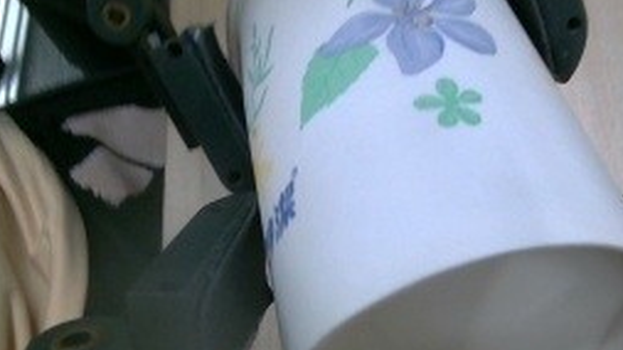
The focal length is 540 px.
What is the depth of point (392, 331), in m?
0.066
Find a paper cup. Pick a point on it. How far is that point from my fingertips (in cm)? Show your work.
Where the fingertips would meet: at (423, 225), depth ~ 11.2 cm
Paper cup: at (474, 282), depth ~ 5.5 cm
Ahead = object depth - fingertip depth = 5.5 - 11.2 = -5.7 cm
Right of the fingertips ~ 0.1 cm
Down from the fingertips ~ 0.3 cm
Distance = sqrt(ahead**2 + right**2 + down**2) = sqrt((-5.7)**2 + 0.1**2 + 0.3**2) = 5.7 cm
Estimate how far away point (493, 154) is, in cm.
6.0
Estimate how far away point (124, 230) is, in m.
0.253
